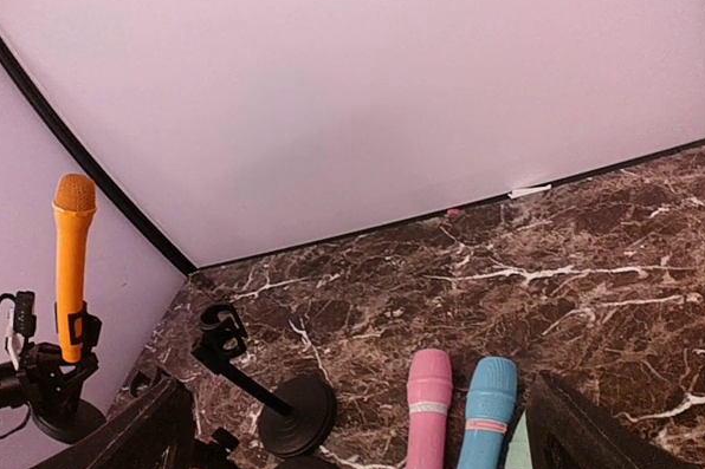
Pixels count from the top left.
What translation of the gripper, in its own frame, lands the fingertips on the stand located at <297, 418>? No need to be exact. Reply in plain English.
7 centimetres to the left, 32 centimetres down and 21 centimetres forward from the fingertips.
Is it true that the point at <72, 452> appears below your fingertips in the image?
Yes.
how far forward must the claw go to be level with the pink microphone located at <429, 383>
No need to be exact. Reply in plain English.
Approx. 18 centimetres.
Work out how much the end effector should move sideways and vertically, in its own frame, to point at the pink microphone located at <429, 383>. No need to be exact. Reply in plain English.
Aligning the claw with the pink microphone located at <429, 383> in gripper coordinates takes 7 centimetres to the right and 22 centimetres down.
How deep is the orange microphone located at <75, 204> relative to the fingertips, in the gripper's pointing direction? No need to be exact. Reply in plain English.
25 centimetres or so.
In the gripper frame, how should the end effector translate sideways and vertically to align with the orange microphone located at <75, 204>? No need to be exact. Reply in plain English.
The sideways and vertical offset from the gripper's axis to the orange microphone located at <75, 204> is 29 centimetres to the left and 7 centimetres down.
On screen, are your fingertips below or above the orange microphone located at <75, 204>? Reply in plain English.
In the picture, the fingertips are below the orange microphone located at <75, 204>.
